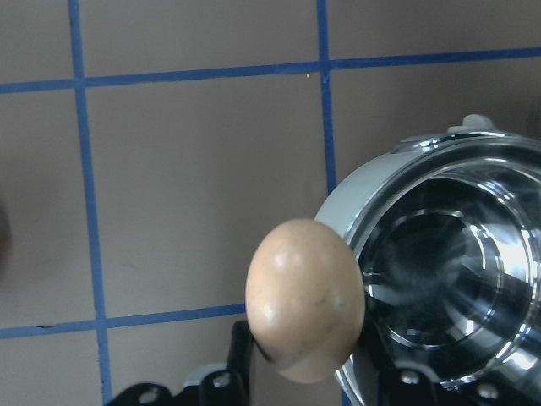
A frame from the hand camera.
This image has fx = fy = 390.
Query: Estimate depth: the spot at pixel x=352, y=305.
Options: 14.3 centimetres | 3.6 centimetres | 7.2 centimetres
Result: 14.3 centimetres
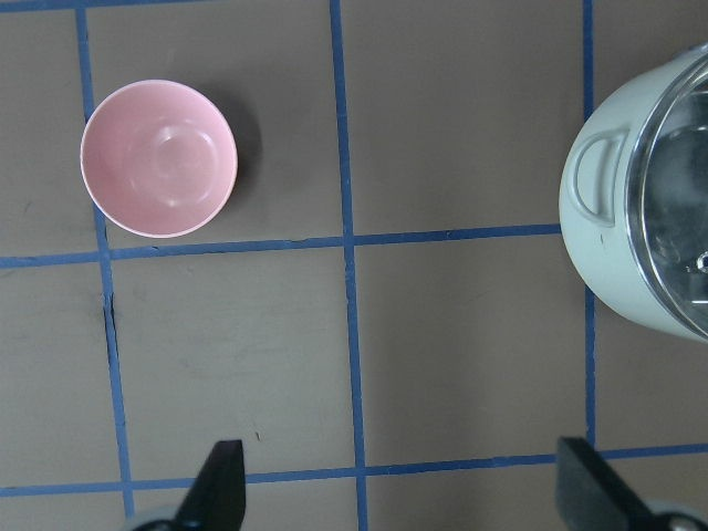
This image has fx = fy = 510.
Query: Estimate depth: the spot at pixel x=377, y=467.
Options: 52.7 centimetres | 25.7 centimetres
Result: 52.7 centimetres
